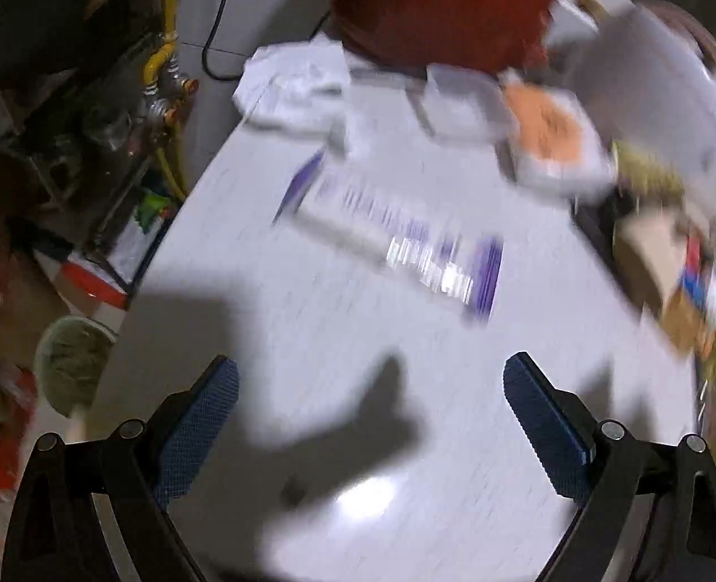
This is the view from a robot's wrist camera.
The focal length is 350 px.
<question>Find the depth of the countertop at column 314, row 350. Roughly is fine. Answer in a sentence.</question>
<answer>The countertop at column 314, row 350 sits about 0.16 meters away.</answer>
